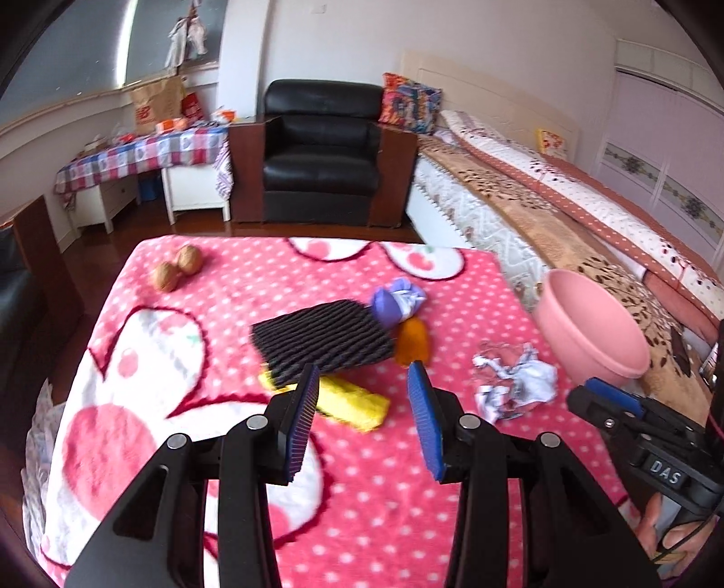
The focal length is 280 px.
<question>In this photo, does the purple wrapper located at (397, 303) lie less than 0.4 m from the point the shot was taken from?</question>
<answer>Yep</answer>
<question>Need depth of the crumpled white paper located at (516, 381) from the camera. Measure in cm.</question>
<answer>19.1 cm</answer>
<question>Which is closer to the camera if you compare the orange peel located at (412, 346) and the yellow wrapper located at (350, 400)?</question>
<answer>The yellow wrapper</answer>
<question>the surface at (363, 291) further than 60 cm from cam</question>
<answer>Nope</answer>
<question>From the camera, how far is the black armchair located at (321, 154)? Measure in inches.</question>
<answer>49.7 in</answer>
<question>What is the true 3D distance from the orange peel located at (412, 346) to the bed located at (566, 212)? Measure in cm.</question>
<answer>82.3 cm</answer>
